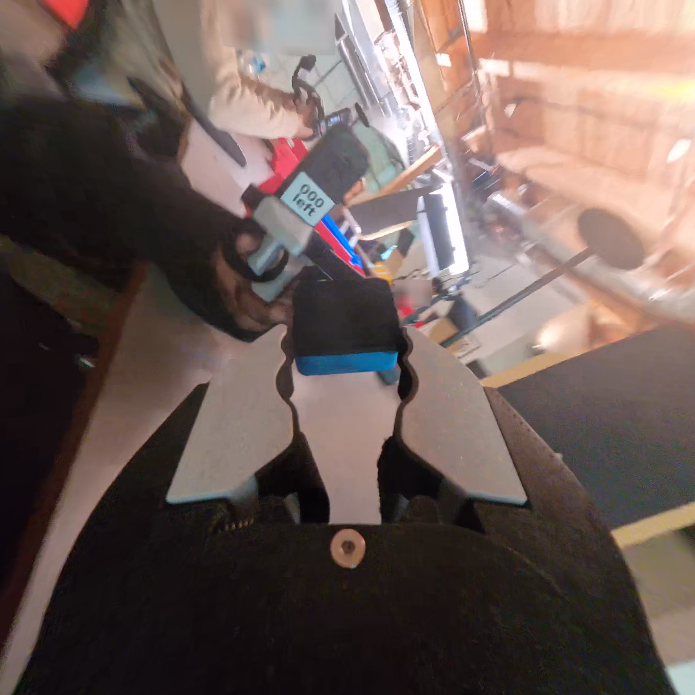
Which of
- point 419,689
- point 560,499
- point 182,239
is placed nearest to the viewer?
point 419,689

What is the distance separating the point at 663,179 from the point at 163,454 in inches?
175.30

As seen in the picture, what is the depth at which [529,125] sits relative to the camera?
3930 mm

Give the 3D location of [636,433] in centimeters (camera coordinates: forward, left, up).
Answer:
(51.7, -51.2, -15.2)

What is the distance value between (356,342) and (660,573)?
6.332 m

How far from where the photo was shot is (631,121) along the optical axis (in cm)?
274.5

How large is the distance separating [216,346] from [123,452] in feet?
0.409

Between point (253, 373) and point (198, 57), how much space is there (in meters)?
0.916

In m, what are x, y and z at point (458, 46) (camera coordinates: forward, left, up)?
(3.855, -1.471, 3.984)

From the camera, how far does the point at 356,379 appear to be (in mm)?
544

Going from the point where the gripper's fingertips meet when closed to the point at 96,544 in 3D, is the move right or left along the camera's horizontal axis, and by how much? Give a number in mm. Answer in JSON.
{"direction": "left", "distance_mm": 46}

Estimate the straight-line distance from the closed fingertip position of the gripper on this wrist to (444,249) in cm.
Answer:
86.9

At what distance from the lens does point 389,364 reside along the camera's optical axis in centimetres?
13.4

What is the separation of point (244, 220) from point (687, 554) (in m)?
6.474

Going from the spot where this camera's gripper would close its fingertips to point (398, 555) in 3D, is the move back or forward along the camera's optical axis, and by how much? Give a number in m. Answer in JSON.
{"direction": "back", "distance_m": 0.095}

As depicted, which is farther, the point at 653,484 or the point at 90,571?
the point at 653,484

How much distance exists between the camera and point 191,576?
0.152ft

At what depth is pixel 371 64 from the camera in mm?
4849

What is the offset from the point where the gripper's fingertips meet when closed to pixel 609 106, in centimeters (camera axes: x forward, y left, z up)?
(269.6, -255.5, 233.5)

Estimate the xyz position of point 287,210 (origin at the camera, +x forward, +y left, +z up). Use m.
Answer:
(0.158, 0.032, 0.074)

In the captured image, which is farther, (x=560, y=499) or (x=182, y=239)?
(x=182, y=239)

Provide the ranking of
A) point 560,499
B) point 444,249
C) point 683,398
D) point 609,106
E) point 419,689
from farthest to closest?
1. point 609,106
2. point 444,249
3. point 683,398
4. point 560,499
5. point 419,689

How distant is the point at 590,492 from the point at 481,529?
613mm

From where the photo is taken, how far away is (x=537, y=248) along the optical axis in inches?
164.24

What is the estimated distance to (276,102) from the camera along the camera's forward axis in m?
0.830

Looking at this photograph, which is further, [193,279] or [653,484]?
[653,484]

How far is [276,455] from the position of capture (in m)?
0.069
